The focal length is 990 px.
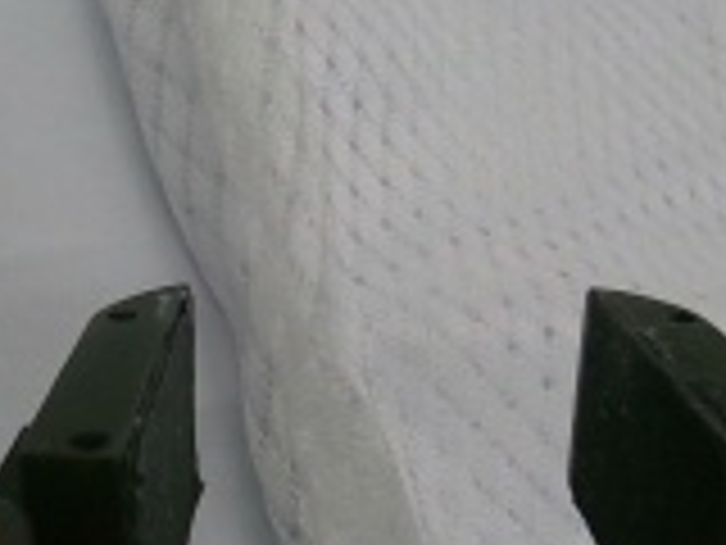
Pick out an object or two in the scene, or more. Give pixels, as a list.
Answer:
- mesh bag [691, 129]

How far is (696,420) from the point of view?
8.7 centimetres

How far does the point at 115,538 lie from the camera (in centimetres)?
7.8

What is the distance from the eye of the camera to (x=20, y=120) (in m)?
0.179

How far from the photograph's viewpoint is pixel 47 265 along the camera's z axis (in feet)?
0.556

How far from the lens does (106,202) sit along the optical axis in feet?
0.591

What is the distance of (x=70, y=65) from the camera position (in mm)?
188

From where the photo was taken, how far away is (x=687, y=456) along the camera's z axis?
3.44 inches
